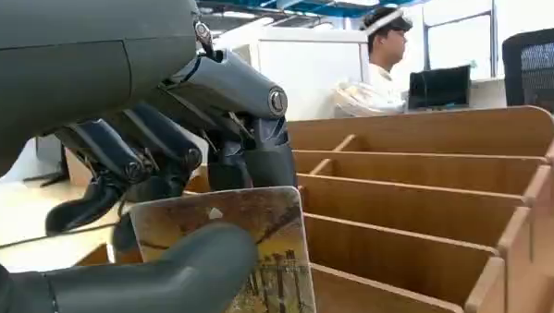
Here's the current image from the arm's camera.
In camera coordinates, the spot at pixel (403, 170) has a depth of 20.0 centimetres.
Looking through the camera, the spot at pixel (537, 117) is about 18.0 centimetres away.
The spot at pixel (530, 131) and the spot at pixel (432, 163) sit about 4.2 centimetres from each other.
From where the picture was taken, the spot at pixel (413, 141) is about 22.0 centimetres away.
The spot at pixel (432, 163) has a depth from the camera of 18.9 centimetres.
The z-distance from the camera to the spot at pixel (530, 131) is 18.2 centimetres.
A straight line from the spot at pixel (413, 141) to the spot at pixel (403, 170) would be 2.7 centimetres long.
